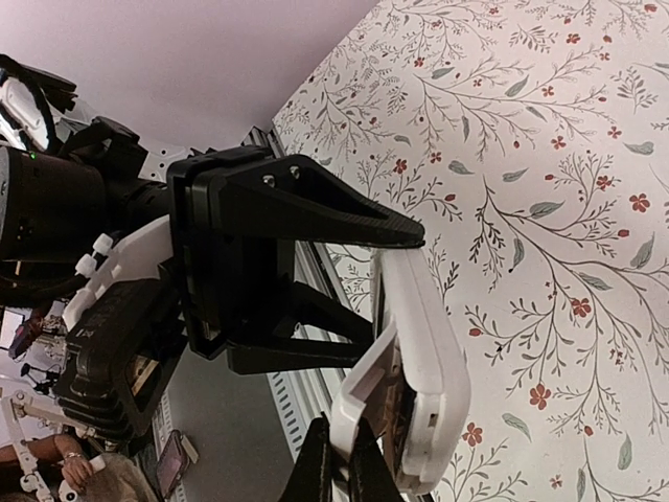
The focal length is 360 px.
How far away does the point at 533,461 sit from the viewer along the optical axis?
0.677 feet

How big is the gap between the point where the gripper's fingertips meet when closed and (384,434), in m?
0.01

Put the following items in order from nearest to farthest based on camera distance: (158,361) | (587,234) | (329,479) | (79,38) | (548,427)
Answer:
(329,479), (158,361), (548,427), (587,234), (79,38)

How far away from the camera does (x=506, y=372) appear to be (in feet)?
0.81

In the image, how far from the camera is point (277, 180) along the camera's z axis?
0.15 m

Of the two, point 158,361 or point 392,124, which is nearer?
point 158,361

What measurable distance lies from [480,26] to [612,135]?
235 millimetres

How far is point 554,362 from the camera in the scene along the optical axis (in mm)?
224

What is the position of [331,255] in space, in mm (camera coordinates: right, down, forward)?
(-5, 8, 428)

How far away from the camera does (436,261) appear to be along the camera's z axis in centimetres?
32.7

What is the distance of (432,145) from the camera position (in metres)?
0.37

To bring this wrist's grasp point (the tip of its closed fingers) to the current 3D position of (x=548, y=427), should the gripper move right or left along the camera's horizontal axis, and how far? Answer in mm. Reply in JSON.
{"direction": "right", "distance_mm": 156}

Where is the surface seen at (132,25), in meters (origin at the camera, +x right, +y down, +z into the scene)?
(-0.369, -0.405, 0.486)

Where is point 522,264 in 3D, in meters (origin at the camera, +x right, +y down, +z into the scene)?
(0.153, 0.012, 0.267)

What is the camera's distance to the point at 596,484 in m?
0.17

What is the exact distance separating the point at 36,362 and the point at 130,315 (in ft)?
12.13

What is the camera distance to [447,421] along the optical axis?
0.07 m

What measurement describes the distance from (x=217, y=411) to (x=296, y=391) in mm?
192

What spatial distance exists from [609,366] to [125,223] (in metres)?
0.33

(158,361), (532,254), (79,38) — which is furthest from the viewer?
(79,38)

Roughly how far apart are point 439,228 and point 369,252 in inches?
3.40

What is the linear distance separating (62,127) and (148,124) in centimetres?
49.0

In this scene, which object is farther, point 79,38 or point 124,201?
point 79,38

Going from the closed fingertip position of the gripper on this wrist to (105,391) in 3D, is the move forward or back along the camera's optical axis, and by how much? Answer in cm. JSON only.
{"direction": "back", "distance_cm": 1.8}

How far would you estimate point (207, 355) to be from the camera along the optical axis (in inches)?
6.79

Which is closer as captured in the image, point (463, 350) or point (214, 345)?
point (214, 345)

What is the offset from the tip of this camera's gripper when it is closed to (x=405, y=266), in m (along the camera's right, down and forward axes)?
(0.022, -0.047, 0.024)
